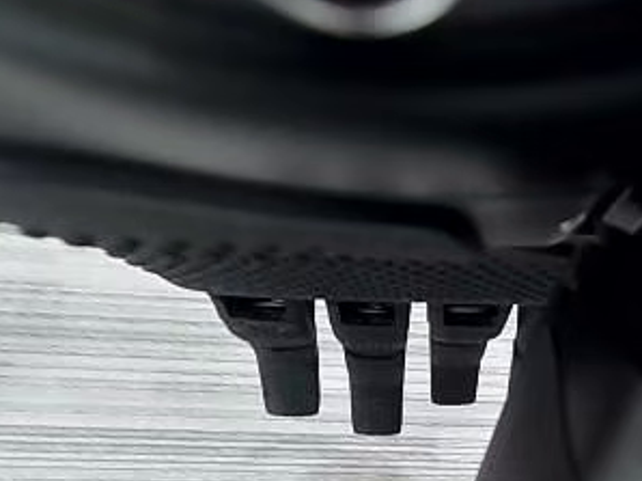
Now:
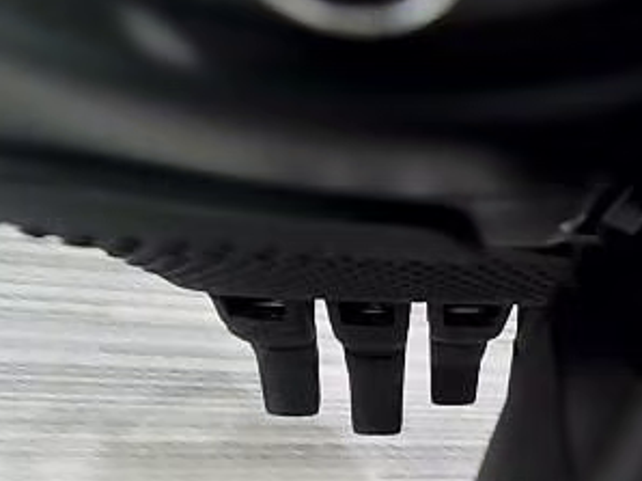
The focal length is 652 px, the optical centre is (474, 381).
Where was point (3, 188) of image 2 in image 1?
on the gripper
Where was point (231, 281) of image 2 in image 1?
on the gripper
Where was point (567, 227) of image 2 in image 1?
on the gripper
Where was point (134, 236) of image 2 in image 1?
on the gripper
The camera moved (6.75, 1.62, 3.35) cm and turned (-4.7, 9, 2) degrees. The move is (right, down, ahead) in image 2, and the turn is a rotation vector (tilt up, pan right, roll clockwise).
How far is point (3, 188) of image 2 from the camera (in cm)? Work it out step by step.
Match in image 1: it moves with the camera, so can't triangulate
Estimated depth ≈ 6.5 cm
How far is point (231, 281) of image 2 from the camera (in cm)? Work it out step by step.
Match in image 1: it moves with the camera, so can't triangulate
Estimated depth ≈ 8.8 cm
